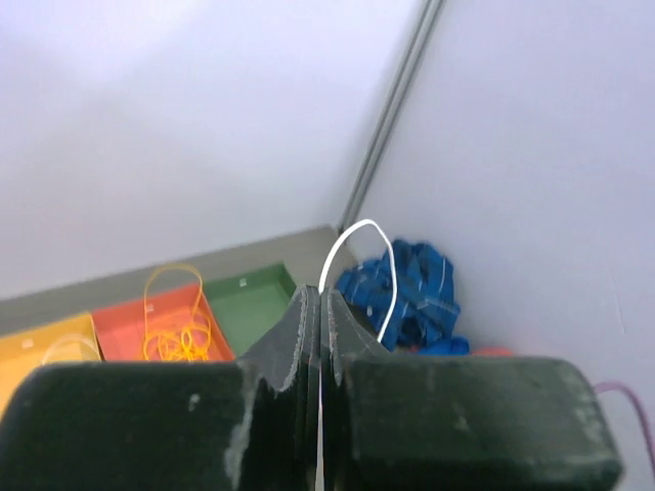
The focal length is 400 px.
the point at (53, 38) camera depth: 49 centimetres
the point at (175, 86) depth (from camera): 61 centimetres
the point at (175, 86) to the point at (456, 345) straight line: 69 centimetres
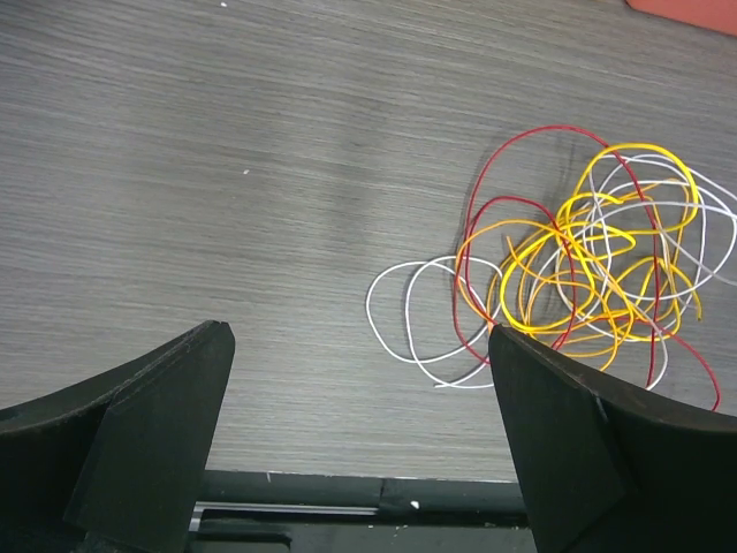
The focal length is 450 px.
the point at (656, 227) camera depth: 35 centimetres
the point at (557, 32) depth (from camera): 32 centimetres
the point at (114, 160) to the point at (656, 227) straight line: 40 centimetres
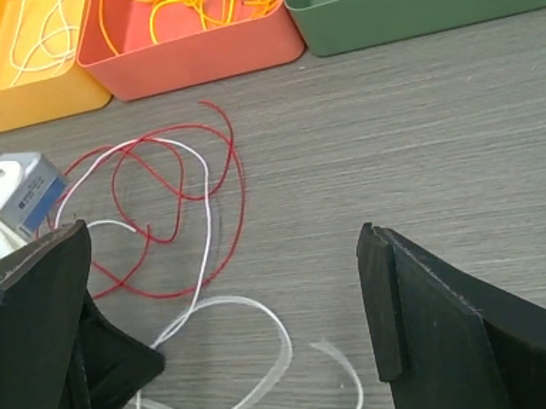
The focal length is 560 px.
the point at (47, 324) camera depth: 12 centimetres
the point at (501, 128) depth (from camera): 36 centimetres
the point at (258, 111) to the point at (479, 247) straight line: 19 centimetres
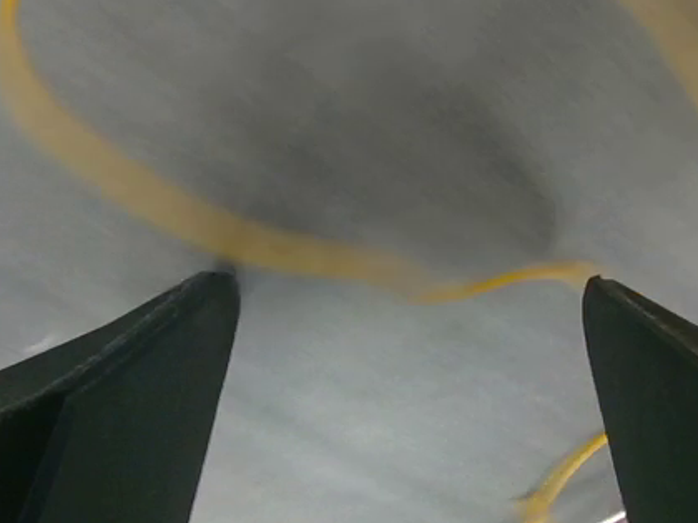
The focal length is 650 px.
the point at (39, 180) camera depth: 14 centimetres
the point at (135, 395) depth (from camera): 10 centimetres
the point at (672, 35) to the point at (135, 395) straight line: 14 centimetres
